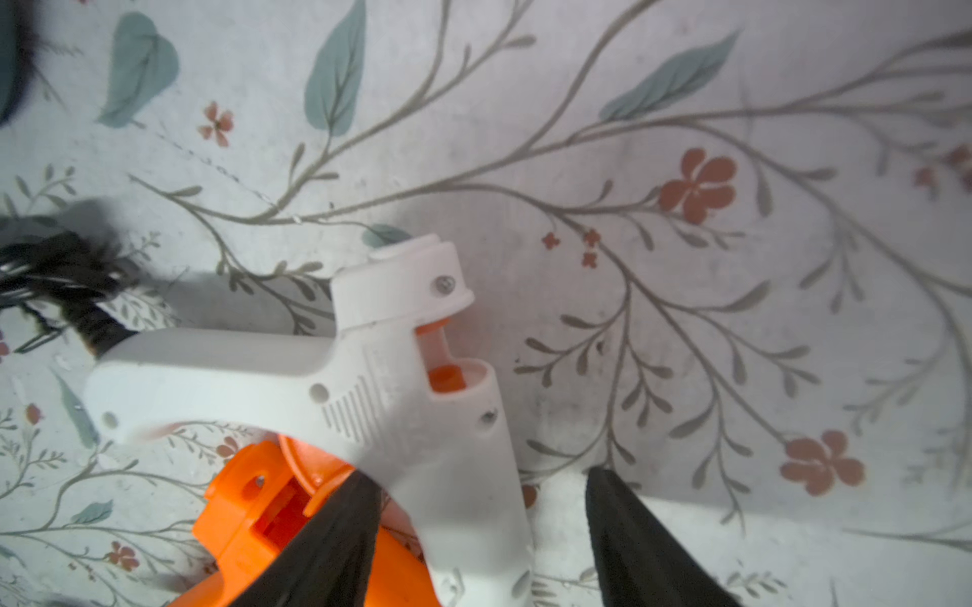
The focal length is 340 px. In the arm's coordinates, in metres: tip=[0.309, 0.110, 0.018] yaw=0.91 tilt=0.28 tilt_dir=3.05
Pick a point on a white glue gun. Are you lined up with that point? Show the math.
White glue gun: pixel (346, 395)
Spot straight below the gripper: (484, 490)
Offset right in the picture ≈ -0.031 m
Offset up in the picture ≈ 0.032 m
Picture right, in the arm's axes = (cos(yaw), sin(yaw)) = (cos(0.91), sin(0.91)) = (0.614, 0.790)
Picture up, in the arm's axes = (-sin(yaw), cos(yaw)) = (-0.790, 0.614)
Move = offset right × picture right + offset up × picture up = -0.031 × (0.614, 0.790) + 0.032 × (-0.790, 0.614) = (-0.044, -0.005) m
Goal = tip + move = (0.309, 0.110) + (-0.044, -0.005) = (0.265, 0.105) m
Length of the move = √((-0.044)² + (-0.005)²) = 0.044 m
Lined up (within 0.02 m)? 0.044 ≥ 0.02, so no
